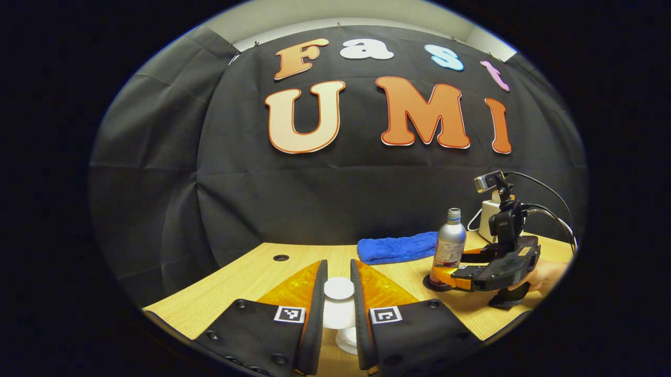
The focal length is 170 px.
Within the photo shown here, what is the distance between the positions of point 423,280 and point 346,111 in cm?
62.7

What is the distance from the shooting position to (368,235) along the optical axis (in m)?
0.606

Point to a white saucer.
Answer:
[348,341]

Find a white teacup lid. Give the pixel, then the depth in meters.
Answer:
(339, 288), 0.095 meters

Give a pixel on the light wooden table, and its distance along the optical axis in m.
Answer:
(247, 277), 0.361 m

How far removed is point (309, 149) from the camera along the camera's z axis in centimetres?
57.2

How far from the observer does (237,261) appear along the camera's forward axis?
45.8 centimetres

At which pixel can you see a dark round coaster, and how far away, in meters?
(431, 286), 0.276 meters

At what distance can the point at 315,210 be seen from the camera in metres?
0.615

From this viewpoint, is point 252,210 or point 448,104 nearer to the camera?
point 448,104

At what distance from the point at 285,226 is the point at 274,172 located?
0.810 ft

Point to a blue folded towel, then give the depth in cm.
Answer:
[396, 247], 49.6 cm

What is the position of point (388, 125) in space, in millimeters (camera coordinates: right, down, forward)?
(177, -251, 509)

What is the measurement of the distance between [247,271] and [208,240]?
0.369m

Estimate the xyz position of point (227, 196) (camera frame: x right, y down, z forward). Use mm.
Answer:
(-453, 25, 591)

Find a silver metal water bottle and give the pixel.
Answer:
[449, 246]

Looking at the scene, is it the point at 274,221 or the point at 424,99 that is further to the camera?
the point at 274,221

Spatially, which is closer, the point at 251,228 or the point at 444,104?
the point at 444,104

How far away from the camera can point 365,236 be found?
610 mm

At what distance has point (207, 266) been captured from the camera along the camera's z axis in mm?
521

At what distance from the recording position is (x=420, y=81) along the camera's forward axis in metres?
0.458

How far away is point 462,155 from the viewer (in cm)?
46.9

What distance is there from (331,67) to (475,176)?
2.442ft
